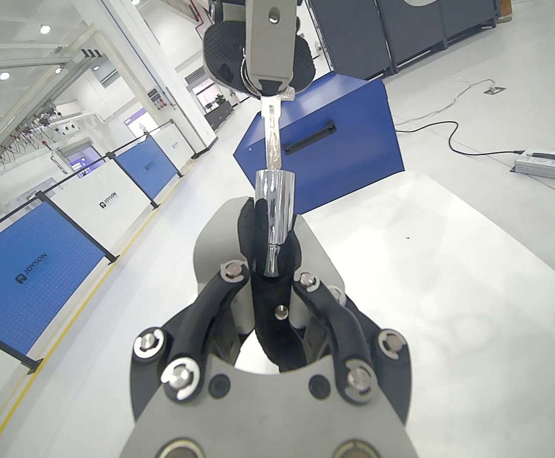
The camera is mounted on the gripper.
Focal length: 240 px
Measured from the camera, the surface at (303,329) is 8.7 centimetres away.
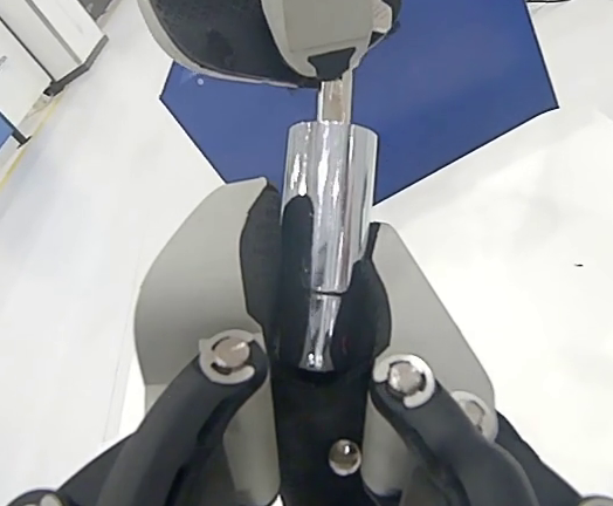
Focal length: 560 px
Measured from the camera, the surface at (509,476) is 7.3 centimetres away.
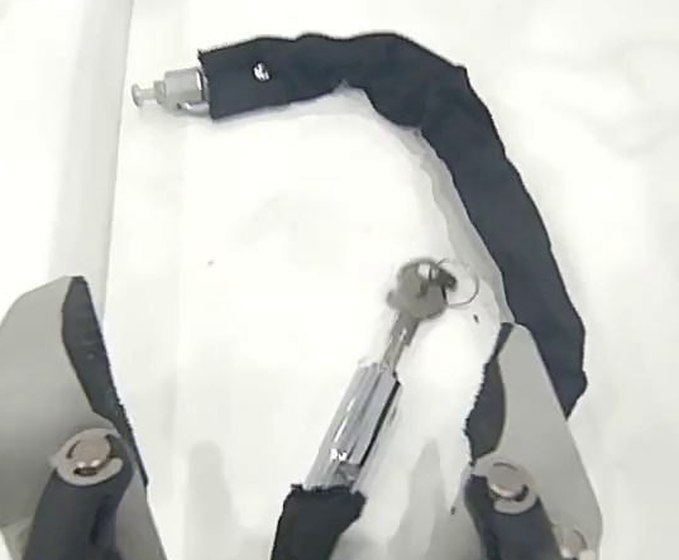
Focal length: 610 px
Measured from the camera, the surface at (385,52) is 28.2 centimetres away.
